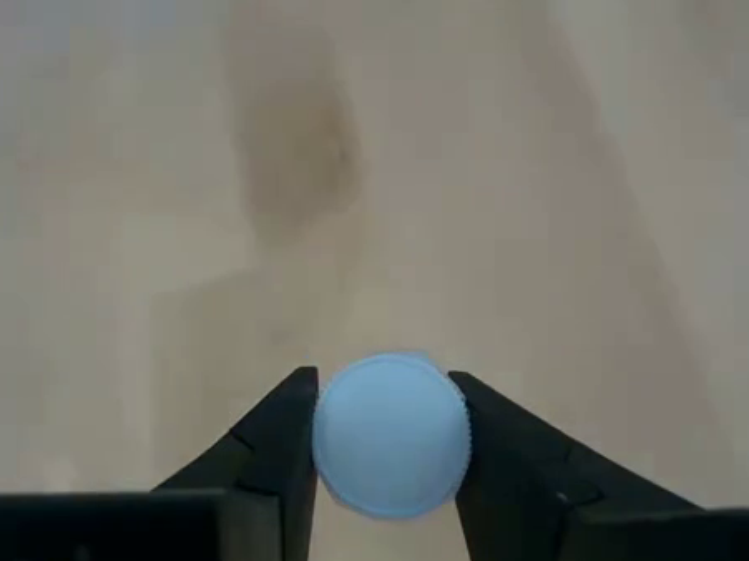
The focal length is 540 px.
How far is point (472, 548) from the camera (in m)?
0.087
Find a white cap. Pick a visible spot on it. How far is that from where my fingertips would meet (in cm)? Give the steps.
Where the fingertips would meet: at (389, 398), depth ≈ 11.0 cm
White cap: at (392, 434), depth ≈ 8.6 cm
Forward = object depth − fingertip depth = 8.6 − 11.0 = -2.4 cm
Right of the fingertips ≈ -0.2 cm
Down from the fingertips ≈ 0.2 cm
Straight-line distance = √(forward² + right² + down²) = √((-2.4)² + (-0.2)² + 0.2²) = 2.4 cm
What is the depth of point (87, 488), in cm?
19.5
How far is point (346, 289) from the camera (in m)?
0.201
